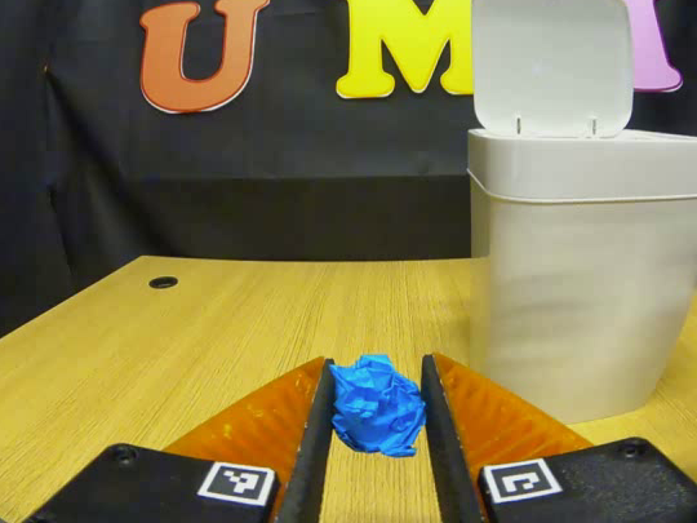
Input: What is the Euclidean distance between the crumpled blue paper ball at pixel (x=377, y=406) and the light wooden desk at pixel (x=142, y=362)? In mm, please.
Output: 466 millimeters
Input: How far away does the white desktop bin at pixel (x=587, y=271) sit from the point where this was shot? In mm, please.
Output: 262 millimeters
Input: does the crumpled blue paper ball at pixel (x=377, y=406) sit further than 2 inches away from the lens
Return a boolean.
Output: true
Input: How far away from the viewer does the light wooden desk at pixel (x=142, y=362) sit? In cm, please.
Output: 48.6 centimeters
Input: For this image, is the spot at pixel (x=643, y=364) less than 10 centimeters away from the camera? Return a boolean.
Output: false
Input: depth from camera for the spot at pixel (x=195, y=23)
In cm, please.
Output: 65.1 centimeters
